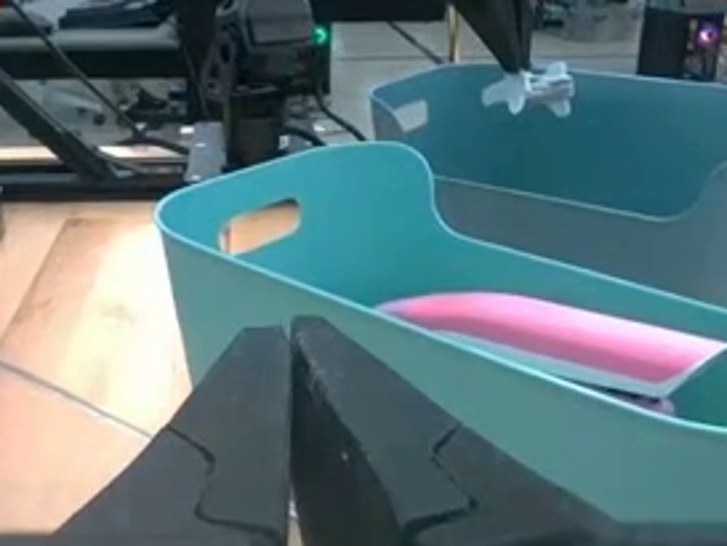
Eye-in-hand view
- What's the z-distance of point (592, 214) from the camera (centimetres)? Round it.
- Estimated at 53 centimetres.
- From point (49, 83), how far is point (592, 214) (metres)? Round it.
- Estimated: 0.97 metres.
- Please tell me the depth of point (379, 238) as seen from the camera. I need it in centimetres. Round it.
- The depth is 49 centimetres.
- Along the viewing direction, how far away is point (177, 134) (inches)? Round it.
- Its depth is about 36 inches.
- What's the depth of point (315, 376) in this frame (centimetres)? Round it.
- That's 9 centimetres.
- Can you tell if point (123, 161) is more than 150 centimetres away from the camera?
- no
